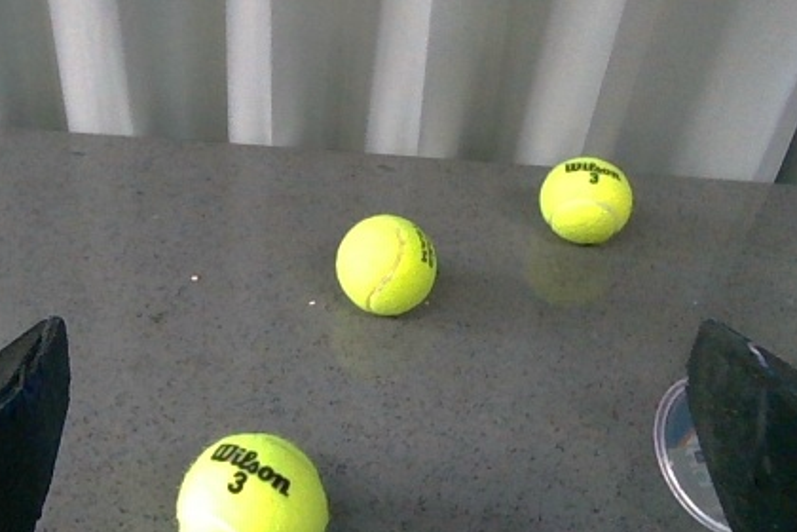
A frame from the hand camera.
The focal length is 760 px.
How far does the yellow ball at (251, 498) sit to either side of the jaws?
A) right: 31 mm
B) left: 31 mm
B) left: 31 mm
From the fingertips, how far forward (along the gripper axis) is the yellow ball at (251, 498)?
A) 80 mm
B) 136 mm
B) 136 mm
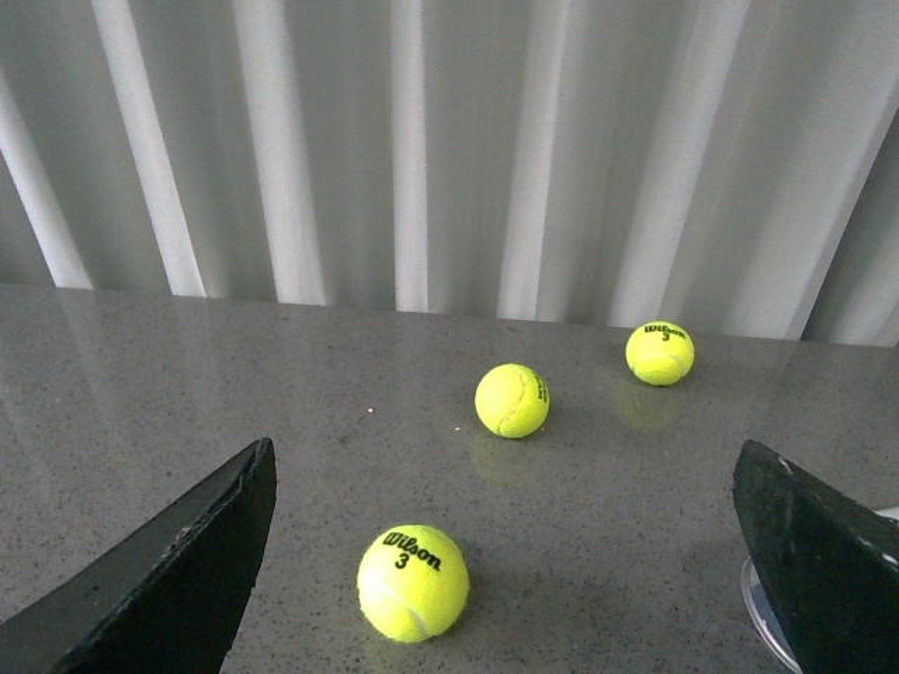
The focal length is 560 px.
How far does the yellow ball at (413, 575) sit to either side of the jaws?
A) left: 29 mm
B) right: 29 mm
A) left: 29 mm
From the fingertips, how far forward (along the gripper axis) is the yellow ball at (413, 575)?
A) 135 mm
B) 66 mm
A) 135 mm
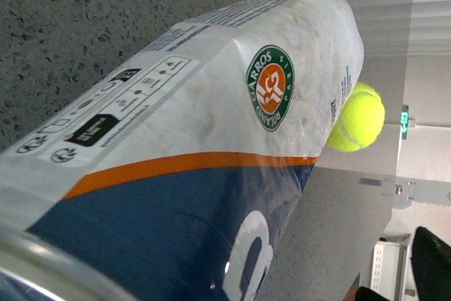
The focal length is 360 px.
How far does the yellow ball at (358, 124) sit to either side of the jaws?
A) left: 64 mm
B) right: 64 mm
B) right: 64 mm
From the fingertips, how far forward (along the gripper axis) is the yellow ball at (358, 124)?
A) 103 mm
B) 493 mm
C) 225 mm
C) 225 mm
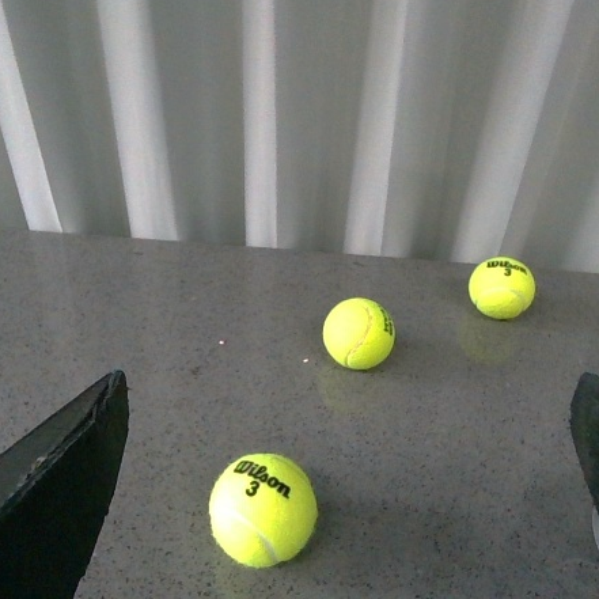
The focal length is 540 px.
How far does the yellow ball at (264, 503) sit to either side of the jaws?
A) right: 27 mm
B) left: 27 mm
B) left: 27 mm
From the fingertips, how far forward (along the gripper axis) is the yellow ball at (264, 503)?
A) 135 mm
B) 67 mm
A) 135 mm
